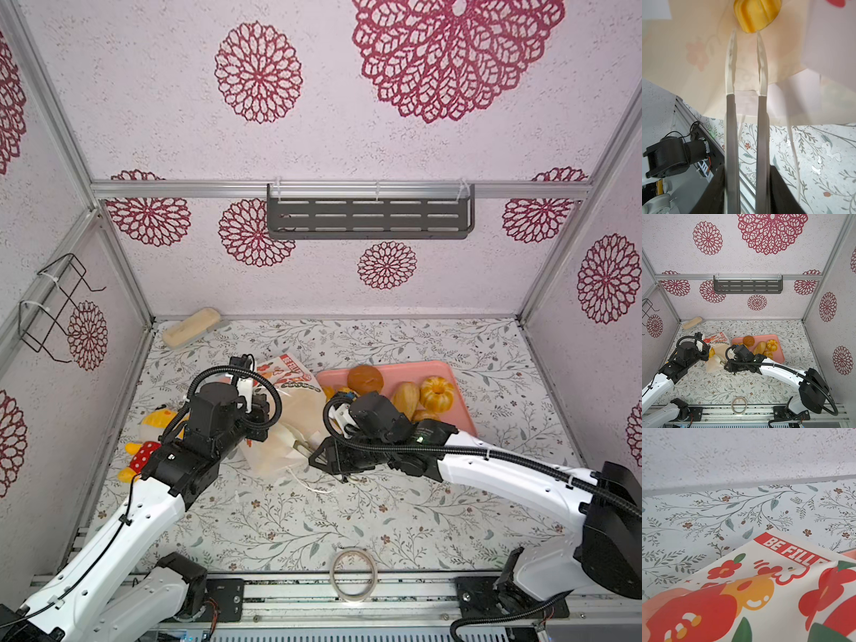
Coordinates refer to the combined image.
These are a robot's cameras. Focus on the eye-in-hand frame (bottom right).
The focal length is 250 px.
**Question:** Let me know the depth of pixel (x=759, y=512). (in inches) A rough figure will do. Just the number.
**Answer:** 20

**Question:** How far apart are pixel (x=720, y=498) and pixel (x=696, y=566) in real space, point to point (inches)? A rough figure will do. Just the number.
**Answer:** 6

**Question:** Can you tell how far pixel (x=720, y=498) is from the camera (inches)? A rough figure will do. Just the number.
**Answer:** 21

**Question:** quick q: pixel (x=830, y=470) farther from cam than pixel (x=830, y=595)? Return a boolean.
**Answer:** true

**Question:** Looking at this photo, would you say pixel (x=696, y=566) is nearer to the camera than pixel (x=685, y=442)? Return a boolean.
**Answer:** true

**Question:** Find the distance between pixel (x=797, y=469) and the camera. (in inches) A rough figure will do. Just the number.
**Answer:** 23

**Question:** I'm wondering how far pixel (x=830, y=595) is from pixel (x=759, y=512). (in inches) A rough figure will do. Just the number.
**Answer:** 15

